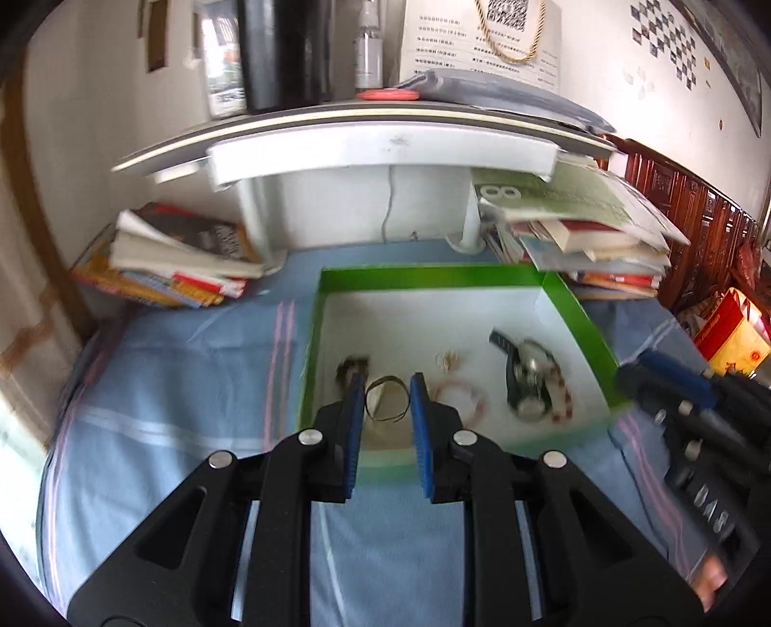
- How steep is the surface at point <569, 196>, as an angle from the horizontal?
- 8°
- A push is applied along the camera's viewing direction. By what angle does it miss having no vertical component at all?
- 42°
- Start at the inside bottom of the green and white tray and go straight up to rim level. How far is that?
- 2.7 inches
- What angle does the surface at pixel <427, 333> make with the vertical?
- 84°
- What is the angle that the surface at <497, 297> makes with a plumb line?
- 13°
